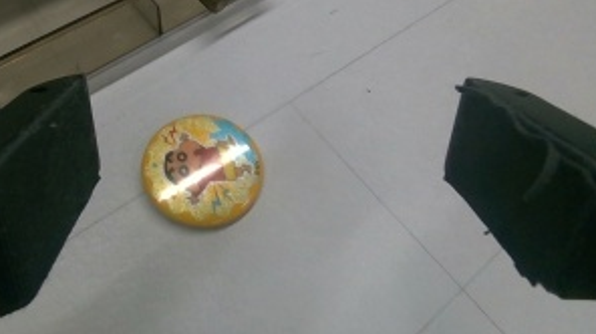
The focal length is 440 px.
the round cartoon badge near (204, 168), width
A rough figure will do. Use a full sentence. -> In reality, the round cartoon badge near (204, 168) is 4 centimetres wide.
